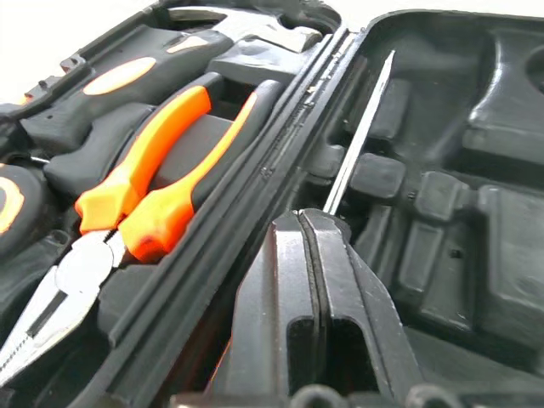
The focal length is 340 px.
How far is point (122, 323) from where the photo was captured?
0.091m

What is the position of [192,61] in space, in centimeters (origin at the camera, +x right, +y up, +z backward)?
(-4.3, 7.9, -18.1)

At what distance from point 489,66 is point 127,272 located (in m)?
0.182

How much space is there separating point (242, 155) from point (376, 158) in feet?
0.166

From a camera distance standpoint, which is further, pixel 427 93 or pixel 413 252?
pixel 427 93

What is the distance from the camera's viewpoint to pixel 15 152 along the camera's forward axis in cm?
15.9

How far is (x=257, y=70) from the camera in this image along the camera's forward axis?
0.560ft

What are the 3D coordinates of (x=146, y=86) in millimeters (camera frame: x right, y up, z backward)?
(-63, 61, -169)

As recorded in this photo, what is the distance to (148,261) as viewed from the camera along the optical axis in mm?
114

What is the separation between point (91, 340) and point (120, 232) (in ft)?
0.115

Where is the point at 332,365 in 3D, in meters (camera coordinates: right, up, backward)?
(0.011, -0.029, -0.061)

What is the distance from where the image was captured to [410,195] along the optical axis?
11.7cm

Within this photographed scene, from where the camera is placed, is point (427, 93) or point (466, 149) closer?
point (466, 149)

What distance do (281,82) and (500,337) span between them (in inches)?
5.18

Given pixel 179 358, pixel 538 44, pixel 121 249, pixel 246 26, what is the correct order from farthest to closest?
pixel 246 26
pixel 538 44
pixel 121 249
pixel 179 358

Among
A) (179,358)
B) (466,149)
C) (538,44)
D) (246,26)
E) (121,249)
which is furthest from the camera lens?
(246,26)

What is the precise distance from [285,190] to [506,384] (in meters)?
0.086

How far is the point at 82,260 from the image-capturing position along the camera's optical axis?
4.33 inches

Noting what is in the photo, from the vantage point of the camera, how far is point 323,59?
0.535 ft

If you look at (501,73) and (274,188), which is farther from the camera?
(501,73)

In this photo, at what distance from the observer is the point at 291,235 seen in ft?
0.262

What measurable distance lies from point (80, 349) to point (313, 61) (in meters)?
0.151

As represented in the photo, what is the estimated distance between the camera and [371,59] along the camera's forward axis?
0.582 ft
